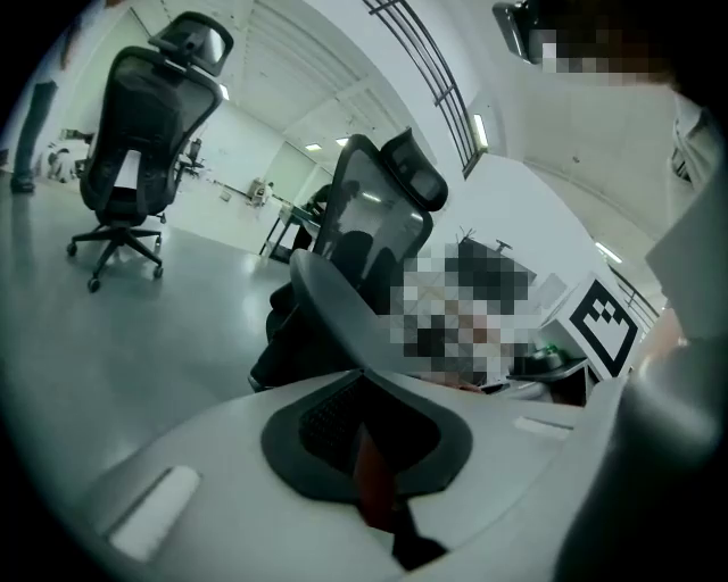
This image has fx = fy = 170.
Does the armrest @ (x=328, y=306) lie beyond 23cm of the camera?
nope
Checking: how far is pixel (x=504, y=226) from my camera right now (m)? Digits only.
2.156
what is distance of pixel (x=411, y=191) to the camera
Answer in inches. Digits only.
22.3
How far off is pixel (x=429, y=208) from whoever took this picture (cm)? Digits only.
63.5
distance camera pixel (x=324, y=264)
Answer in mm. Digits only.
252
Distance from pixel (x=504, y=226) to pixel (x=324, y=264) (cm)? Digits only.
309.7
